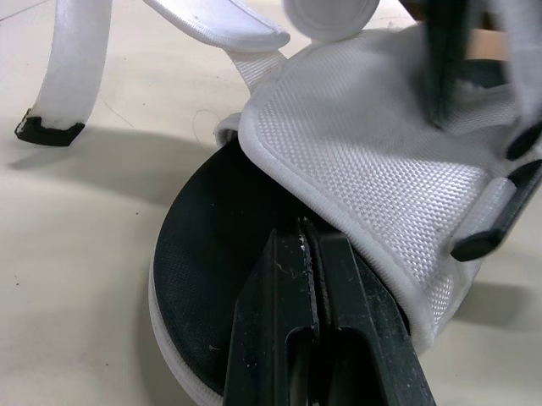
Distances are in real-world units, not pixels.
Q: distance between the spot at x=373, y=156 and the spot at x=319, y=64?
4.3 centimetres.
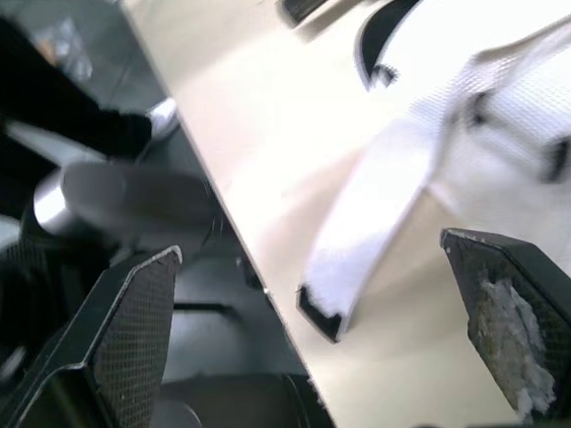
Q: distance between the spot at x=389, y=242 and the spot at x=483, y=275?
8.4 centimetres.
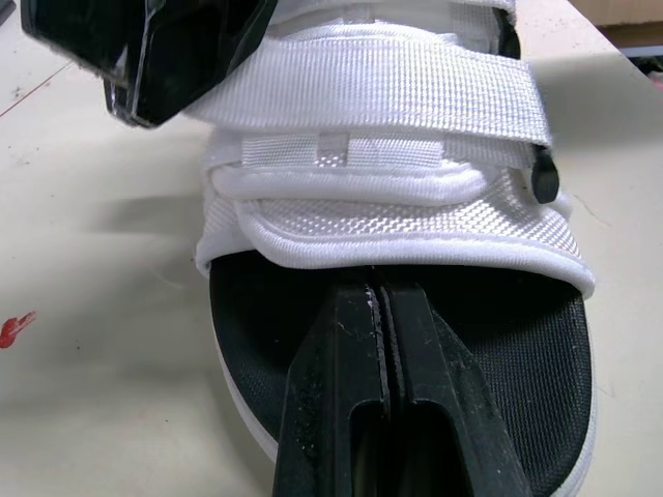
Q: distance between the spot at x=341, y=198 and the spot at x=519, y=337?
5.6 centimetres.
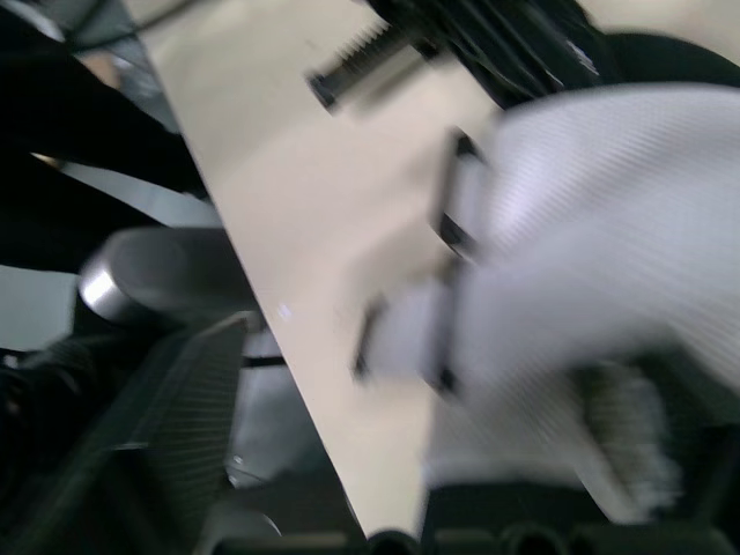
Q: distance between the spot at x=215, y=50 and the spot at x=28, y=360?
23.1 centimetres.
